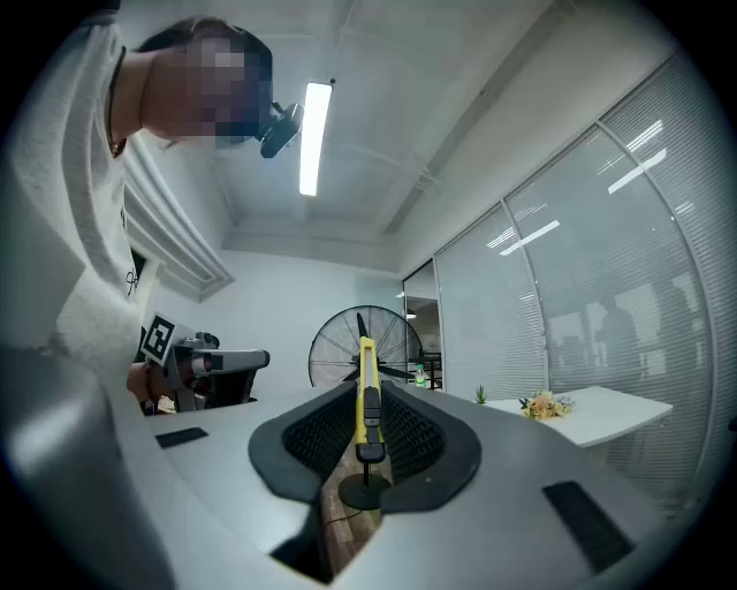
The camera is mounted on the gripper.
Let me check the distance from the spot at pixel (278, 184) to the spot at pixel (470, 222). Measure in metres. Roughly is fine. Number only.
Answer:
2.65
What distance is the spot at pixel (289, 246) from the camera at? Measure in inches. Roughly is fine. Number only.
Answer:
106
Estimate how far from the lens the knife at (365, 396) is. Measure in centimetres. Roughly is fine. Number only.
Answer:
10
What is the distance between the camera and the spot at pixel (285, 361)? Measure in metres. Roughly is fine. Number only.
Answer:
2.16
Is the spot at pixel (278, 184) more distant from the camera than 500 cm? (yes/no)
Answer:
No
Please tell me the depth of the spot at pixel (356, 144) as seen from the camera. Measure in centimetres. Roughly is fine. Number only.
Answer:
177
